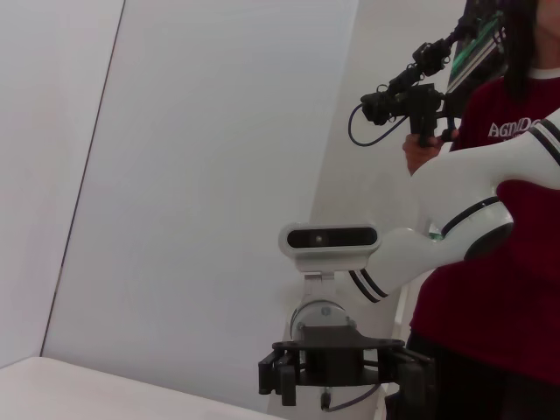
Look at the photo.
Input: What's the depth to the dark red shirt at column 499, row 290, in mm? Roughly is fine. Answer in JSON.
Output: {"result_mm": 965}
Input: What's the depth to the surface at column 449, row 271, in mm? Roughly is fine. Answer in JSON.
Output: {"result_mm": 1059}
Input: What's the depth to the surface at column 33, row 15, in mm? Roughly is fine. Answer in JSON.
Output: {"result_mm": 681}
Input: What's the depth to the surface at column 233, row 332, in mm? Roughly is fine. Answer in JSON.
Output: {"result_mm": 924}
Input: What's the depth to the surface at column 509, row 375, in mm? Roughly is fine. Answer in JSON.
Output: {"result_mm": 939}
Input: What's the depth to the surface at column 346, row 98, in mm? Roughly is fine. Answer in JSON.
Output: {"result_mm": 1922}
